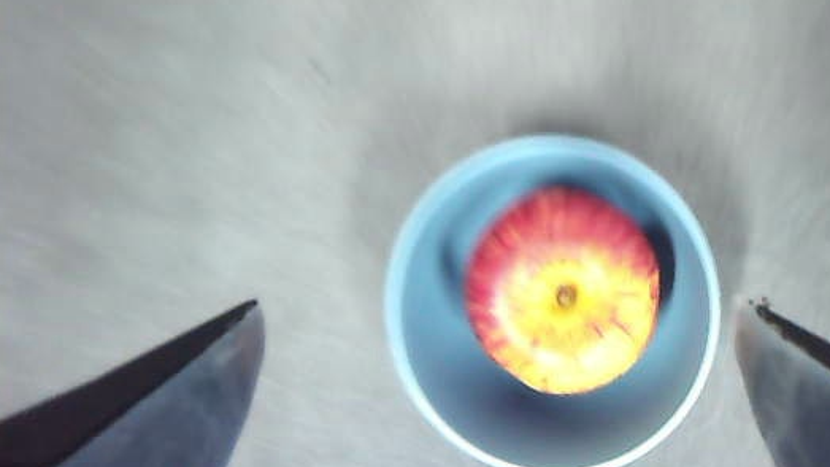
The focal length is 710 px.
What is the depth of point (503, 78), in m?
0.353
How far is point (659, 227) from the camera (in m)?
0.298
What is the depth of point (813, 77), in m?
0.337
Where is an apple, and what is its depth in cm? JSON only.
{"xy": [564, 277], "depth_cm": 27.3}
